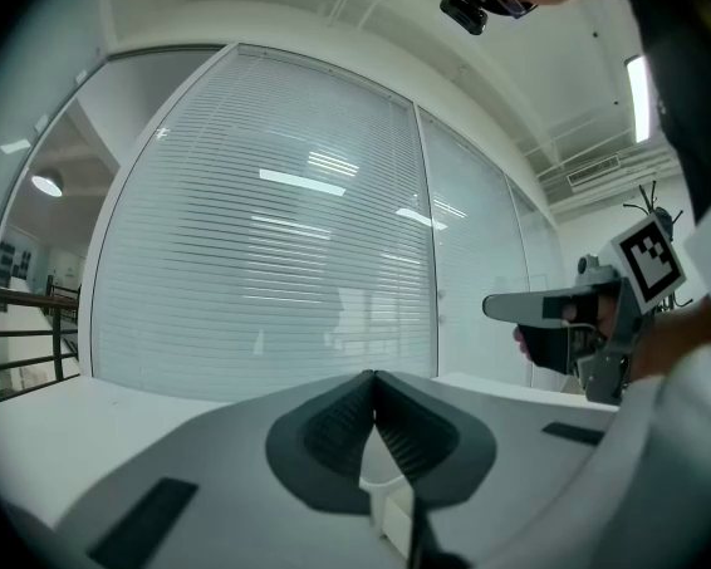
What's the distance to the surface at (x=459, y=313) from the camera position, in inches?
approx. 28.6 in
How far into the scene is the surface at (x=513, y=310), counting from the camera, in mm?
approx. 128 mm
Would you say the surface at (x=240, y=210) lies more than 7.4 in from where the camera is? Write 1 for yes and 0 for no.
1
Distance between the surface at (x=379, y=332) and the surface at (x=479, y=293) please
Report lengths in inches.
approx. 22.7 in
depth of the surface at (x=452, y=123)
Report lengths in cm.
approx. 95.4 cm
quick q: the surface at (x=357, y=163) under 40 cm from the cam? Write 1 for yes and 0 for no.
0
